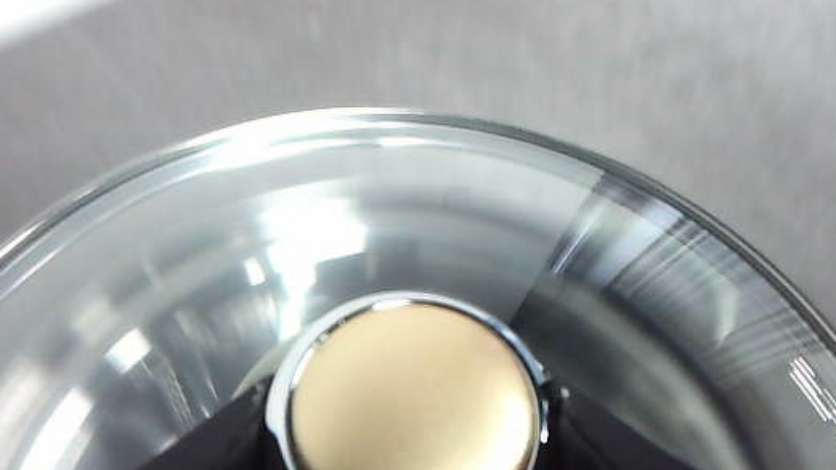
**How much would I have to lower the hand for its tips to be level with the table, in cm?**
22.5

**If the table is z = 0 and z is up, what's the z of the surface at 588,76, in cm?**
0.0

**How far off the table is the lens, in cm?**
34.7

